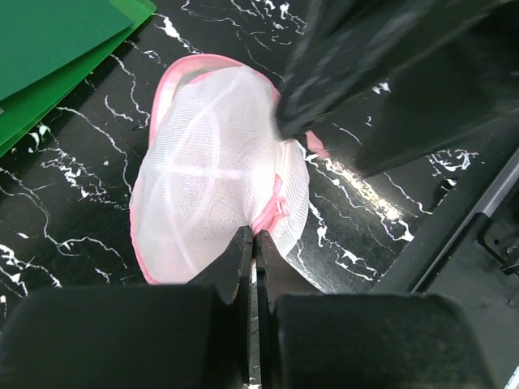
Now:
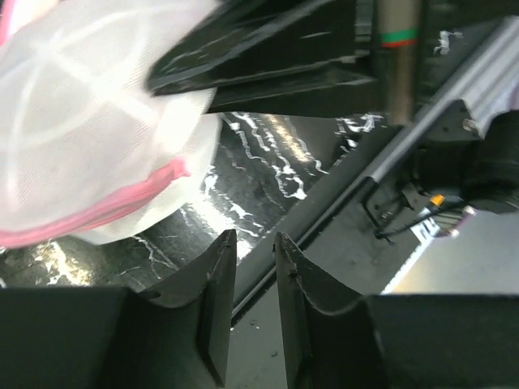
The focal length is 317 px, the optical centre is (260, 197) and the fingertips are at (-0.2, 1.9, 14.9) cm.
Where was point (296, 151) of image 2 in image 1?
[395, 196]
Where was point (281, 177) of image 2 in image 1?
[387, 221]
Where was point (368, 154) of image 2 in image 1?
[474, 190]
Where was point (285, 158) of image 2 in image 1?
[387, 204]
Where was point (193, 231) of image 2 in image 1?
[311, 278]
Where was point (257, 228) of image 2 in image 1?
[371, 272]
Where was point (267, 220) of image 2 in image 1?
[379, 264]
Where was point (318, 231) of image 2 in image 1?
[435, 272]
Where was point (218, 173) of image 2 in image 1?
[327, 224]
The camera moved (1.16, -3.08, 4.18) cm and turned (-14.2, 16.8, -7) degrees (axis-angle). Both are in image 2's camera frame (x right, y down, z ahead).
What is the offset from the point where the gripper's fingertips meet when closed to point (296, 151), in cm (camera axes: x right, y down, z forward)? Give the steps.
In image 1: (395, 196)
Lens distortion: small
With the camera's turn undone = (395, 196) rotated by (14.2, -16.8, 7) degrees = (301, 129)
Parallax in y = 129 − 151 = -22 px
Pixels from centre = 129 − 197 = -68 px
Depth = (focal length × move down − pixels from centre × move ahead) ÷ parallax = (317 × (-3.08) − (-68) × 4.18) ÷ (-22) = (-976.36 − (-284.24)) ÷ (-22) = -692.12 ÷ (-22) = 31.5 cm
Right of the camera = (x − centre x) × depth ÷ focal length = (296 − 260) × 31.5 ÷ 317 = 3.6 cm
Down from the camera = (y − centre y) × depth ÷ focal length = (151 − 197) × 31.5 ÷ 317 = -4.6 cm
Offset = (right, down, depth) − fingertips = (3.6, -4.6, 31.5) − (-0.2, 1.9, 14.9) = (3.8, -6.5, 16.6) cm
Between the fingers? no
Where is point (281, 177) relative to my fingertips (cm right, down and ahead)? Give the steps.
In image 1: (387, 221)
Lens distortion: small
With the camera's turn undone = (387, 221) rotated by (14.2, -16.8, 7) degrees = (289, 152)
Parallax in y = 152 − 177 = -25 px
Pixels from centre = 152 − 197 = -45 px
Depth = (focal length × move down − pixels from centre × move ahead) ÷ parallax = (317 × (-3.08) − (-45) × 4.18) ÷ (-25) = (-976.36 − (-188.1)) ÷ (-25) = -788.26 ÷ (-25) = 31.5 cm
Right of the camera = (x − centre x) × depth ÷ focal length = (281 − 260) × 31.5 ÷ 317 = 2.1 cm
Down from the camera = (y − centre y) × depth ÷ focal length = (177 − 197) × 31.5 ÷ 317 = -2.0 cm
Offset = (right, down, depth) − fingertips = (2.1, -2.0, 31.5) − (-0.2, 1.9, 14.9) = (2.3, -3.9, 16.6) cm
Between the fingers? no
